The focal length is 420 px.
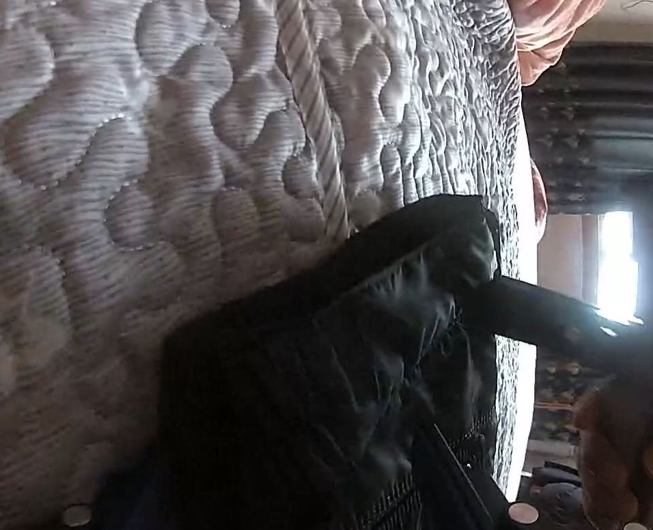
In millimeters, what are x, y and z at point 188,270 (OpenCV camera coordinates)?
(-35, 1, 104)

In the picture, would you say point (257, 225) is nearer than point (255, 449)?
No

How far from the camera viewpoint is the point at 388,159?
0.183 meters

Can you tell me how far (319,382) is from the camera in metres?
0.088

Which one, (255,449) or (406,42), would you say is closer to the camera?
(255,449)

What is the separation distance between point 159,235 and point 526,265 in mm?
1019

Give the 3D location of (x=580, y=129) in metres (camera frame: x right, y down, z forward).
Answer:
(1.864, -1.052, 2.567)

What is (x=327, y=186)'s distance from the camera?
15.4 centimetres

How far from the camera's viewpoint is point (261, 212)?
0.417ft

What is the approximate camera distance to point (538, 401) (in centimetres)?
325.5

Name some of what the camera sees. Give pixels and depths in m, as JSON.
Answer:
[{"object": "quilted mattress", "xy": [60, 129], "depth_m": 0.074}]

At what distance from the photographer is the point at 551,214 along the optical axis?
282.5cm

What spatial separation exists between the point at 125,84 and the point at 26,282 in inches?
2.10

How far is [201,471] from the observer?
0.280 feet

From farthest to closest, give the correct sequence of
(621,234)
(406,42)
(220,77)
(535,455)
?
(535,455) > (621,234) > (406,42) > (220,77)

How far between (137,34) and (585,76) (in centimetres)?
333.2

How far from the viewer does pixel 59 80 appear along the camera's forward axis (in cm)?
7.3

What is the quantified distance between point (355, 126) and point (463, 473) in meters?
0.134
